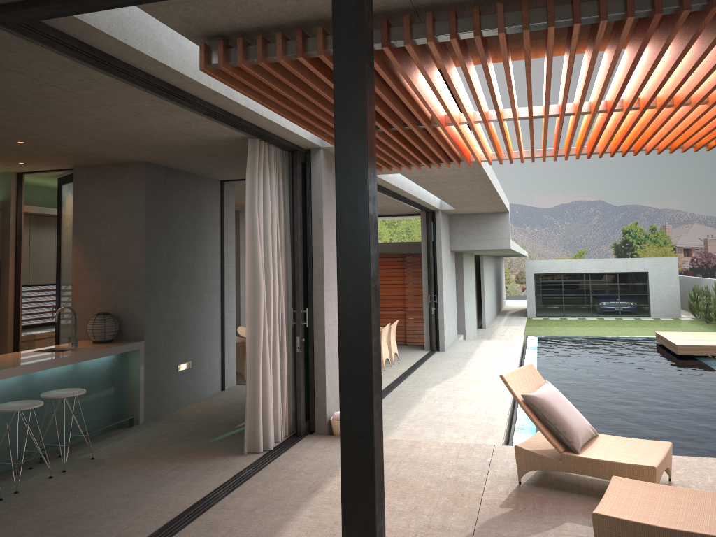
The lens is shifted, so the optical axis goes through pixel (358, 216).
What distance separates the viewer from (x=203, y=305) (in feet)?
27.0

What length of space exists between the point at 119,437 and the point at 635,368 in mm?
9289

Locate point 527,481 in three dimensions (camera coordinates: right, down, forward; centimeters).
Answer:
(133, 208, 485)

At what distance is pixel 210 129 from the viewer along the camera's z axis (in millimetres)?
5586

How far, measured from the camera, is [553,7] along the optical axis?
2809mm

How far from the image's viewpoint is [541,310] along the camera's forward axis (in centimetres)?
3012

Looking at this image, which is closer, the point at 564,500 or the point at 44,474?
the point at 564,500

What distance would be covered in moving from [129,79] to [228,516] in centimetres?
303

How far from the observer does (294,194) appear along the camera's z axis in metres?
6.39

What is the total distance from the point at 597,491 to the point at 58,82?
4.81 meters

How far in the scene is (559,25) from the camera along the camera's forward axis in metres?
2.89

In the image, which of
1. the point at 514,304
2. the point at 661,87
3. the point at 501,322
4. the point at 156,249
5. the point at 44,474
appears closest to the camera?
the point at 661,87

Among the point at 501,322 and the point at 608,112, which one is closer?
the point at 608,112

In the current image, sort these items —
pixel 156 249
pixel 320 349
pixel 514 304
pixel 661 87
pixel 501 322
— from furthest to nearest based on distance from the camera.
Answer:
1. pixel 514 304
2. pixel 501 322
3. pixel 156 249
4. pixel 320 349
5. pixel 661 87

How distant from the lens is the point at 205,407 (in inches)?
298

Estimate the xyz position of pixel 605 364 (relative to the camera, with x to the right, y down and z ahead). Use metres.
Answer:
(4.81, 2.88, 12.03)

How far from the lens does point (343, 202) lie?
2.19m

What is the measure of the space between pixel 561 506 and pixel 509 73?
3022mm

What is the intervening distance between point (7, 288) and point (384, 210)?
8279mm

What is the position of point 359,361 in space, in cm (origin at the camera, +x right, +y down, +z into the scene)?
(0, 50, 213)

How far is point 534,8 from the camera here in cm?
287

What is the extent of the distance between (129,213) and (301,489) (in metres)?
3.87

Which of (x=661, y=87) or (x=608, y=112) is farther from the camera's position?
(x=608, y=112)
